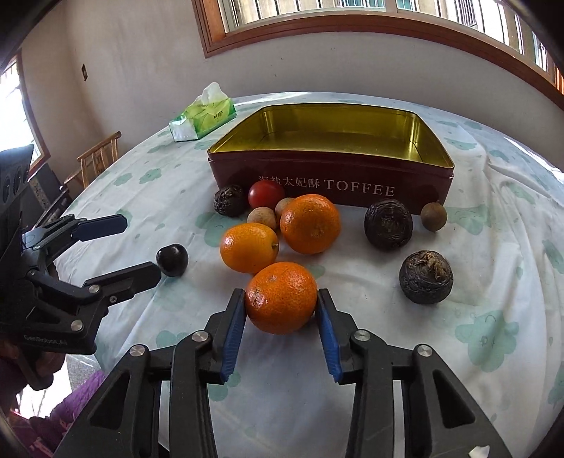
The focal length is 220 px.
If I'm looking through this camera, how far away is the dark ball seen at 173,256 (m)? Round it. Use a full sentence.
From the lens, the dark ball seen at 173,256 is about 0.15 m away.
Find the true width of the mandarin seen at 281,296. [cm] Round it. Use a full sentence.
Edge to edge, the mandarin seen at 281,296 spans 4 cm.
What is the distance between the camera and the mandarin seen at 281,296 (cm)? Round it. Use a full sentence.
The mandarin seen at 281,296 sits 10 cm from the camera.
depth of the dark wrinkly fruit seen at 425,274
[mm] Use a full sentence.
The dark wrinkly fruit seen at 425,274 has a depth from the camera of 106 mm.
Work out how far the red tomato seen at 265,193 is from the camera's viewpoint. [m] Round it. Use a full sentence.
The red tomato seen at 265,193 appears at a camera distance of 0.18 m.
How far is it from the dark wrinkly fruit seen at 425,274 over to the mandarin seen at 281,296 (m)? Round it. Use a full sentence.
Taking depth into account, the dark wrinkly fruit seen at 425,274 and the mandarin seen at 281,296 are 0.09 m apart.
